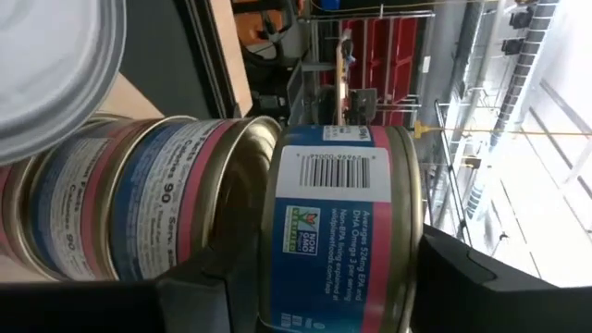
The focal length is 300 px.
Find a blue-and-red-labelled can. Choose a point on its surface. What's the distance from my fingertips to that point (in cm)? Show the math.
Where the fingertips would meet: pixel (325, 219), depth ≈ 10.9 cm
Blue-and-red-labelled can: pixel (342, 223), depth ≈ 7.9 cm
Ahead = object depth - fingertip depth = 7.9 - 10.9 = -3.0 cm
Right of the fingertips ≈ 0.2 cm
Down from the fingertips ≈ -0.4 cm
Total distance = √(ahead² + right² + down²) = √((-3.0)² + 0.2² + (-0.4)²) = 3.0 cm
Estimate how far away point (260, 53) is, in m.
2.259
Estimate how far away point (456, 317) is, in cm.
6.3
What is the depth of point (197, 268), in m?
0.061
